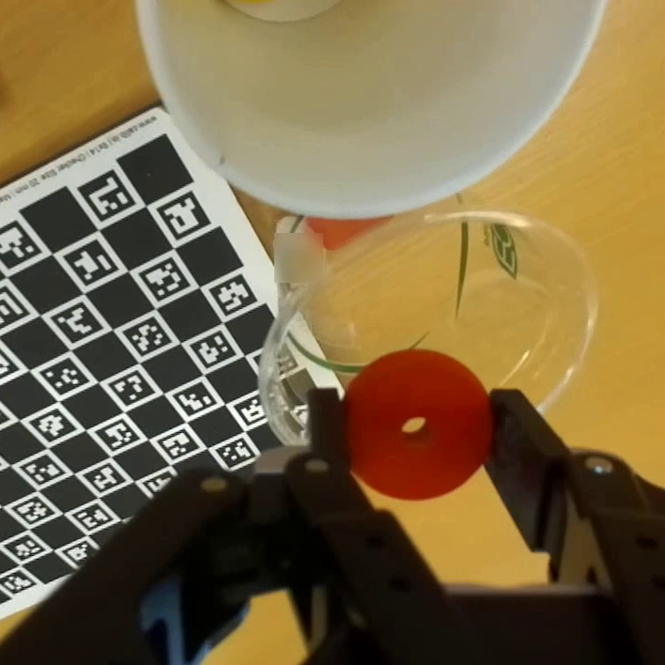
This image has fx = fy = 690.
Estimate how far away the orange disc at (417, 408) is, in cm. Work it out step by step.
True size ≈ 3.7 cm
Opposite edges: (415, 349), (422, 500)
Apparent size = √((422 − 415)² + (500 − 349)²) = 151 px
Depth = focal length × true size / apparent size = 690 × 3.7 / 151 = 16.9 cm
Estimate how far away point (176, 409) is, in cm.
30.9
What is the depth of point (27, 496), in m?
0.326
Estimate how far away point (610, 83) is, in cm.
26.4
